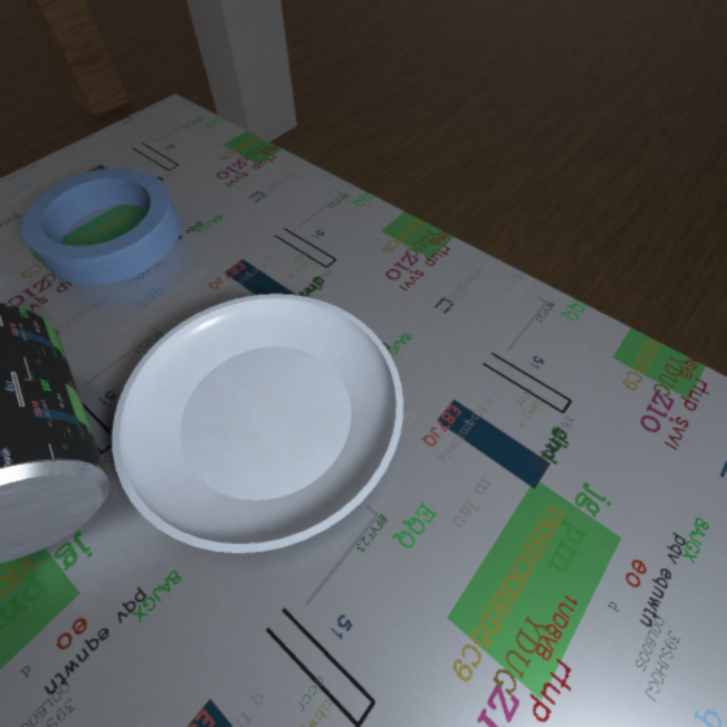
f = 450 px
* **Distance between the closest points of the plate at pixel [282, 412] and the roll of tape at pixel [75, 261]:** 8 cm
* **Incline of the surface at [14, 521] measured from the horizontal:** 90°
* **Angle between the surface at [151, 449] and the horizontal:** 29°
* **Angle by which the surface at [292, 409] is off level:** 0°
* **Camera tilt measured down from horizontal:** 57°
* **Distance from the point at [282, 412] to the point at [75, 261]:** 18 cm
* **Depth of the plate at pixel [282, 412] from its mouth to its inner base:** 2 cm
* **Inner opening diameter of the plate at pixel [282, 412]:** 15 cm
